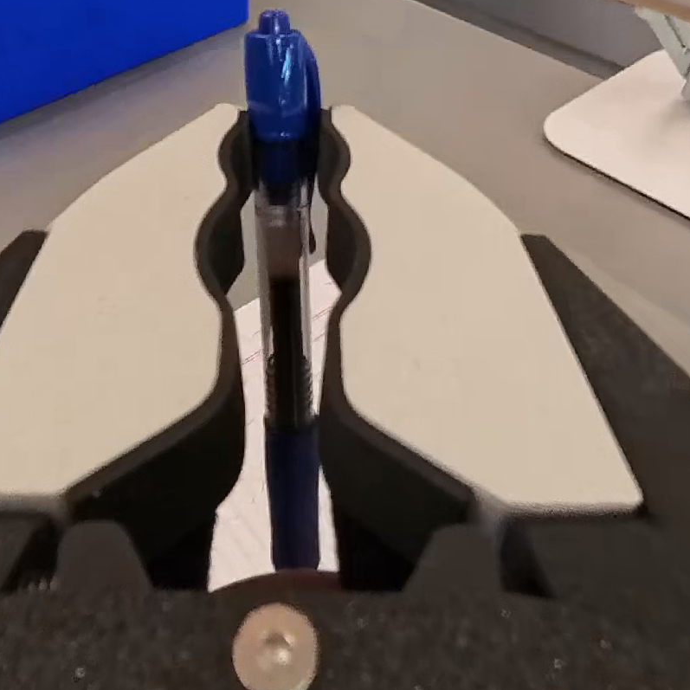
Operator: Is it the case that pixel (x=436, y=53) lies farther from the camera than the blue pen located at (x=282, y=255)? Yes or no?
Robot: yes
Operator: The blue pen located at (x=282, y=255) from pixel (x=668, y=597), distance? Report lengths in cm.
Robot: 8.3 centimetres
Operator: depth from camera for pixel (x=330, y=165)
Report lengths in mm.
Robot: 116 millimetres
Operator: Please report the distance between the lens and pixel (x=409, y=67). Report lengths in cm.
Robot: 47.6 centimetres
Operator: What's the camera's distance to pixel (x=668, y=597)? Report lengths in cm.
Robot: 6.6 centimetres
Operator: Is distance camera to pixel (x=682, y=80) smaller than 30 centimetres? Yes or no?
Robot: no
